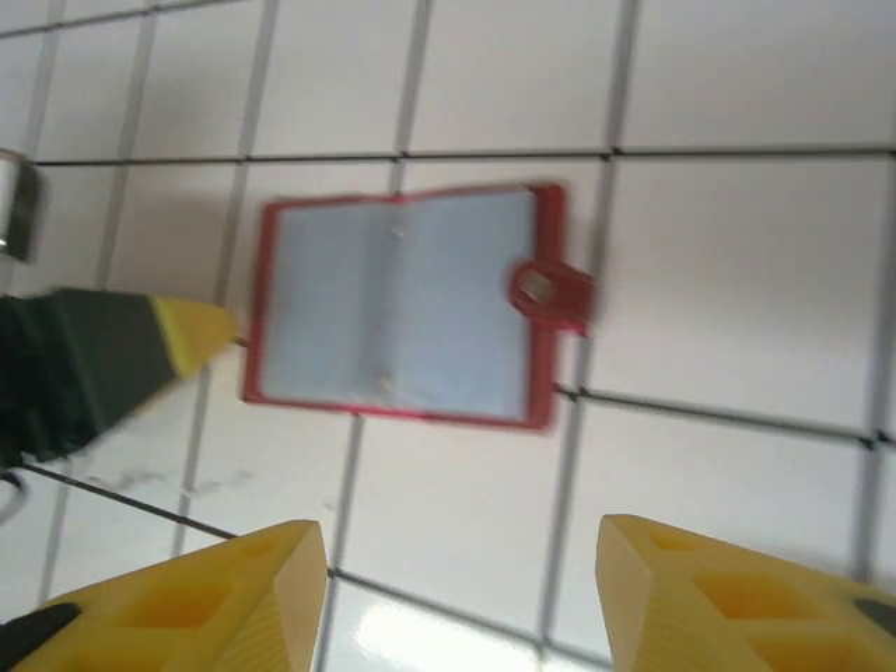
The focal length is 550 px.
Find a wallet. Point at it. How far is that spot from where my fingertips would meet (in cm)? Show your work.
Where the fingertips would meet: at (459, 545), depth: about 9.3 cm
Wallet: at (401, 300), depth: about 24.9 cm
Forward = object depth - fingertip depth = 24.9 - 9.3 = 15.6 cm
Right of the fingertips: about -2.3 cm
Down from the fingertips: about -5.3 cm
Distance = sqrt(forward^2 + right^2 + down^2) = sqrt(15.6^2 + (-2.3)^2 + (-5.3)^2) = 16.6 cm
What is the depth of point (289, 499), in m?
0.272
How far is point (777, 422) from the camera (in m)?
0.196
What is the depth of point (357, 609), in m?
0.251
